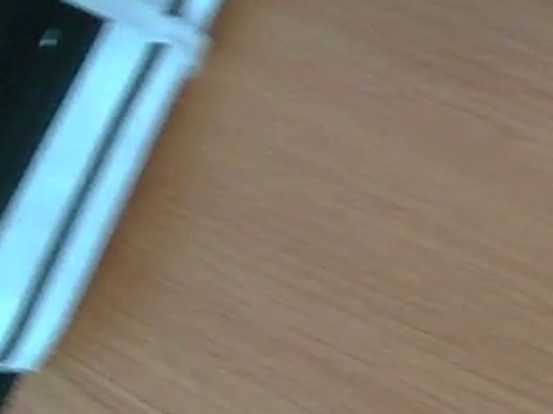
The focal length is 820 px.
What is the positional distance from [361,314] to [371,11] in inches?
3.41

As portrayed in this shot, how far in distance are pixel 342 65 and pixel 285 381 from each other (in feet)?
0.297

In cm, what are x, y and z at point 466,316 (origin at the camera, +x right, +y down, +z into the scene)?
(5.1, 2.9, 21.5)

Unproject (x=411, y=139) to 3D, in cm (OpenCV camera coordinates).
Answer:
(3.8, -1.9, 22.6)

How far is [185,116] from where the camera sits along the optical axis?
246 millimetres

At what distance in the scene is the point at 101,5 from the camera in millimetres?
211

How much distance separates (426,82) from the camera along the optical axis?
0.747 feet

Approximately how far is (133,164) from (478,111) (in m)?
0.095

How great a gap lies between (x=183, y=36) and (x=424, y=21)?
0.067 meters

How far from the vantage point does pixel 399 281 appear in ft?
0.727

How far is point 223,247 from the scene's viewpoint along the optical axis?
9.33 inches

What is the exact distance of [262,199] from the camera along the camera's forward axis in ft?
0.774

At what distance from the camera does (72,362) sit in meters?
0.245

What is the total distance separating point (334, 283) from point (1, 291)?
8.6 centimetres

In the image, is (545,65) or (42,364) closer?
(545,65)

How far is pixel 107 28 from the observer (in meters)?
0.222

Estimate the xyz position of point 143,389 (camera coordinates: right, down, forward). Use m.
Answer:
(-0.037, 0.052, 0.238)

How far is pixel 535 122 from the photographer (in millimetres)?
218

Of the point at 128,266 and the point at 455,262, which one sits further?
the point at 128,266

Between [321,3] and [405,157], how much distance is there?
0.053 m
